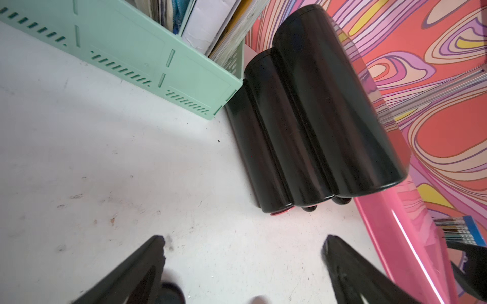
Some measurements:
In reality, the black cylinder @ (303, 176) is 4.5 centimetres wide.
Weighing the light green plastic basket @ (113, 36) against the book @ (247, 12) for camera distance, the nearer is the light green plastic basket.
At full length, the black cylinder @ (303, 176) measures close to 19.3 centimetres.
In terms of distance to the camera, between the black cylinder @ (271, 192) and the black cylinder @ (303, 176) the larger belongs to the black cylinder @ (271, 192).
